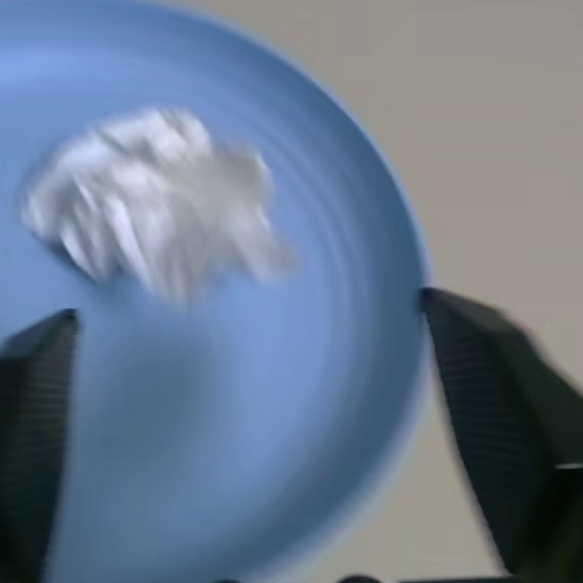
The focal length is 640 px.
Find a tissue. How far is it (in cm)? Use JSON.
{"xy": [146, 196], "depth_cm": 20.8}
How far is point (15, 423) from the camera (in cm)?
9.2
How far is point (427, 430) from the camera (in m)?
0.205
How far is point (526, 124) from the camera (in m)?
0.286
